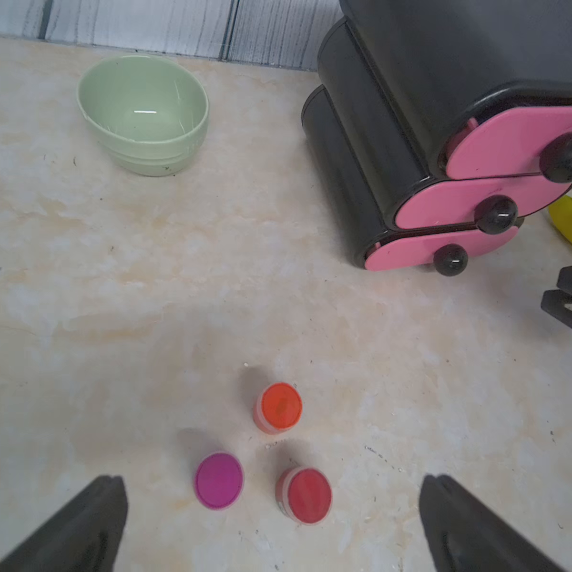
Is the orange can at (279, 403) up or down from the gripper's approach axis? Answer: down
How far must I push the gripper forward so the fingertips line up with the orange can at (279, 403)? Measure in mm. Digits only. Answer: 111
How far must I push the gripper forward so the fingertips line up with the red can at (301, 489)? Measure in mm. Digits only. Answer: 72
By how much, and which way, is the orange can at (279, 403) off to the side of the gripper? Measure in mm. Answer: right by 13
